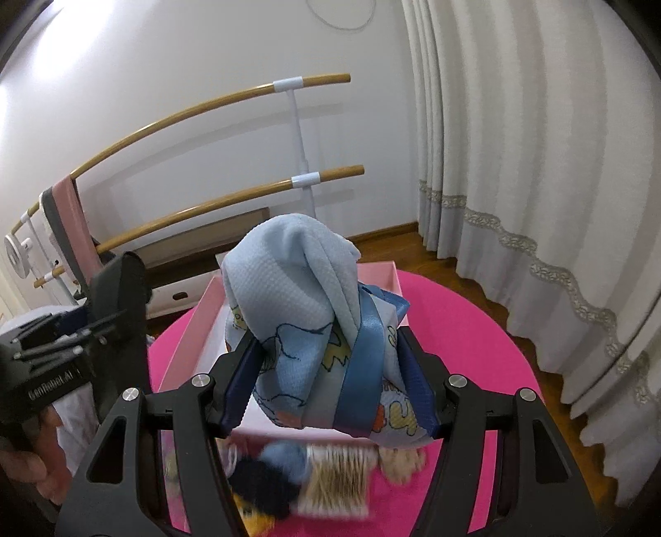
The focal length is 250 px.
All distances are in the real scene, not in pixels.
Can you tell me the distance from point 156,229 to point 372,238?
1.458 m

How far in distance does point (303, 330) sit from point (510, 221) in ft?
3.780

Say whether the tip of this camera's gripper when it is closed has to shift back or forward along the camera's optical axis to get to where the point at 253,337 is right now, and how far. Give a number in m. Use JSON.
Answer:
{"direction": "back", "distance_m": 0.032}

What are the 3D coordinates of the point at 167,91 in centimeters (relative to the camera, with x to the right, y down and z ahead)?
(-91.2, -99.8, 98.3)

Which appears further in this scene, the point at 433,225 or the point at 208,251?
the point at 433,225

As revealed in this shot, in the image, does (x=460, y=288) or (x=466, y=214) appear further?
(x=460, y=288)

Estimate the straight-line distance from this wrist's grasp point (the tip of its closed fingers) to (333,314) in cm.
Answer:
3.8

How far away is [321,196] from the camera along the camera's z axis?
1620mm

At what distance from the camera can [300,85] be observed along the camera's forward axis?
3.105ft

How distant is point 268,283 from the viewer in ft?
0.299

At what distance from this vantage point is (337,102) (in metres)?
1.292

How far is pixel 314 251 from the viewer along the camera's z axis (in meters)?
0.094

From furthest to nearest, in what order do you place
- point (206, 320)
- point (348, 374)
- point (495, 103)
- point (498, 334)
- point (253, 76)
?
point (253, 76) > point (495, 103) > point (206, 320) > point (498, 334) > point (348, 374)

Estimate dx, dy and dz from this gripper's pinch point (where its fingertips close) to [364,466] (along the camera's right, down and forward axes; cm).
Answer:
(3.1, 13.7, 4.0)

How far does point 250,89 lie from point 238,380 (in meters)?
1.221

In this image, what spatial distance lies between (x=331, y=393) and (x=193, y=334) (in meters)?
0.306

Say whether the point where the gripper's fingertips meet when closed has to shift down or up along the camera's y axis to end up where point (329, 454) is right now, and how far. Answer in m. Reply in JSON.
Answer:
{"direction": "down", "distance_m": 0.124}

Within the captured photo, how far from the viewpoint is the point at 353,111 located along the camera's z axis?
1345 millimetres

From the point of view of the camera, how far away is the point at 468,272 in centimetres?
131.6

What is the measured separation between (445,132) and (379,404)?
1356 mm

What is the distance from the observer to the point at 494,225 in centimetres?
103.8

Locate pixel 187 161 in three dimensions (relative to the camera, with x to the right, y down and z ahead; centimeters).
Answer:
(-82.7, -62.0, 125.5)

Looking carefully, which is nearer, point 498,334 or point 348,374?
point 348,374

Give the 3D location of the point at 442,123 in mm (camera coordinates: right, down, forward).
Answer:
(598, -742, 1074)

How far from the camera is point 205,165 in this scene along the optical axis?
1.300 metres

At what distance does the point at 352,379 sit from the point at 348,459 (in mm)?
150

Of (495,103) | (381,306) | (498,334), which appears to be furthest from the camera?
(495,103)
